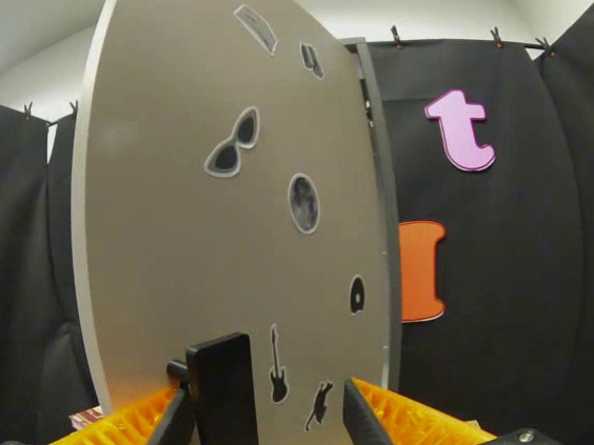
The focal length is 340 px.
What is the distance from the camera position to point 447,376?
786 millimetres

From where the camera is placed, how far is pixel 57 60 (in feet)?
5.10

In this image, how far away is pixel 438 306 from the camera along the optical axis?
816 mm

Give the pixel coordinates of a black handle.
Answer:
[228, 430]

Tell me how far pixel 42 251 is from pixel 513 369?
155.7cm

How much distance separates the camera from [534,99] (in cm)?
78.5

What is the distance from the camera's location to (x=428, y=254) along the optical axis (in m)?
0.84

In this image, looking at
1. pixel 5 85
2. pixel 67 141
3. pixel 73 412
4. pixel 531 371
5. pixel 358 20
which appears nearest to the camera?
pixel 531 371

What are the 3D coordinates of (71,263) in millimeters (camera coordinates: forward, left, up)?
(1002, 777, -153)

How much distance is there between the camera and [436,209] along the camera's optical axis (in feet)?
2.77

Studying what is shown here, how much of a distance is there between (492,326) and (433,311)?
18.0cm

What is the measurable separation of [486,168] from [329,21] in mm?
1059

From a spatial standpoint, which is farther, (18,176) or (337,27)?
(337,27)

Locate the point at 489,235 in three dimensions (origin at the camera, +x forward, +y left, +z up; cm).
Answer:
(80.4, -50.4, -2.9)

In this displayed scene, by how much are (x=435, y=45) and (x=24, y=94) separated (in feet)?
7.68

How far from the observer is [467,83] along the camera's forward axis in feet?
2.78

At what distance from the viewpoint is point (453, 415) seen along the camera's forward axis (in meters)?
0.76

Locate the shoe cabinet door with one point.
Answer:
[215, 250]

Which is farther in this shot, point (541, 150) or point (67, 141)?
point (67, 141)
